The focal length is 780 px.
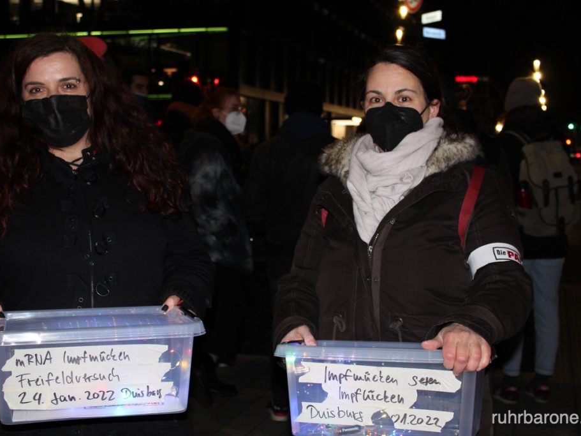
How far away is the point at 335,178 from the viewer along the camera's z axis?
290cm

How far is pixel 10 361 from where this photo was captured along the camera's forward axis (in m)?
2.29

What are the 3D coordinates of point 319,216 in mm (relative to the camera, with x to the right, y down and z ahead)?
(106, -5, 2883)

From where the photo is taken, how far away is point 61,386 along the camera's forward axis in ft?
7.57

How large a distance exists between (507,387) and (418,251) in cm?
398

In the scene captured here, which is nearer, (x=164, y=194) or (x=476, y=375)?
(x=476, y=375)

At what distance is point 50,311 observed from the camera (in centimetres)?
253

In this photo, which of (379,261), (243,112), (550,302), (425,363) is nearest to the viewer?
(425,363)

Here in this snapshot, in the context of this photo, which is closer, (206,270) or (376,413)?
(376,413)

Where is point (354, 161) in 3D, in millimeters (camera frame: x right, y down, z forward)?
(235, -207, 2846)

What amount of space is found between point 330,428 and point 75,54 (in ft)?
5.44

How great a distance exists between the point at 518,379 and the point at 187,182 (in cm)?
406

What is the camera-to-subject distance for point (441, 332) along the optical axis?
225 cm

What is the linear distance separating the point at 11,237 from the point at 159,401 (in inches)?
32.0

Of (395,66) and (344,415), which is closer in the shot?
(344,415)

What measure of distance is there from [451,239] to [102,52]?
10.5 ft

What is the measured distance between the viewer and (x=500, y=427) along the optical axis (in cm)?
563

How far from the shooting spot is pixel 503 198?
2631mm

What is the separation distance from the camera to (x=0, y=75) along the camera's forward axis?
9.68 ft

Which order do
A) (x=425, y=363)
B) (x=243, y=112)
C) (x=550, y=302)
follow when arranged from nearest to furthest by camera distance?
(x=425, y=363) → (x=550, y=302) → (x=243, y=112)

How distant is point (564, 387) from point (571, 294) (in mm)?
4178

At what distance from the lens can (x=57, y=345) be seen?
2.30 metres

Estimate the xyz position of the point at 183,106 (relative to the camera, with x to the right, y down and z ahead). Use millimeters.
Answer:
(-967, -1014, 7082)
